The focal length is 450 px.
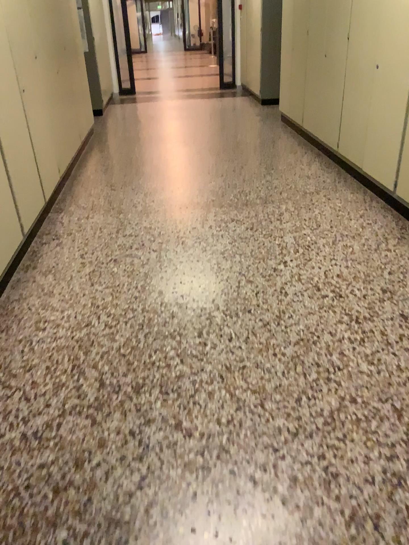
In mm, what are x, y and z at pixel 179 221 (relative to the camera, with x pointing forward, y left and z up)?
(3449, 188, 344)

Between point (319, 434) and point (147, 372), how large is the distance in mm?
759

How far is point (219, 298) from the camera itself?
2.49 m

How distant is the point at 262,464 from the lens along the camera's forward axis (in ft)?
5.12

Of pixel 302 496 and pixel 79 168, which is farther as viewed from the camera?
pixel 79 168

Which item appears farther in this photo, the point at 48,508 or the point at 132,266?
the point at 132,266

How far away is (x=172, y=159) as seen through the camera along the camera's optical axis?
4.88 m

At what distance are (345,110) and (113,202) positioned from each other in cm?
221

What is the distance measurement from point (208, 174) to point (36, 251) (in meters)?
1.95

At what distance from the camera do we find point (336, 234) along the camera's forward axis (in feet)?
10.3

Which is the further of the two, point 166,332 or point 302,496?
point 166,332

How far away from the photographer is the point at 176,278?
2684 mm

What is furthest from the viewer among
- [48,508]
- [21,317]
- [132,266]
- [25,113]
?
[25,113]

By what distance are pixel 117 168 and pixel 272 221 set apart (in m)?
2.07

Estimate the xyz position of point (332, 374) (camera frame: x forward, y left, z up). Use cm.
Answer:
(193, -55, -46)

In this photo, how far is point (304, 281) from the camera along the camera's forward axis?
103 inches

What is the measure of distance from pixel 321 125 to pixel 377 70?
125 cm

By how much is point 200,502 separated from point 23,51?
3156 mm

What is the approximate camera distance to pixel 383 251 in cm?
289

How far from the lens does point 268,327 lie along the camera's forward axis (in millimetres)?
2240

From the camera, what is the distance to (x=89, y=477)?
5.05 ft

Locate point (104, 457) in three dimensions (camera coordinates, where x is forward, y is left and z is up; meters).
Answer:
(1.60, 0.35, -0.68)

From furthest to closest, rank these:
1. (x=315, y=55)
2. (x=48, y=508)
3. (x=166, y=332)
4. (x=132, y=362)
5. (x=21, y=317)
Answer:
(x=315, y=55) > (x=21, y=317) > (x=166, y=332) > (x=132, y=362) > (x=48, y=508)
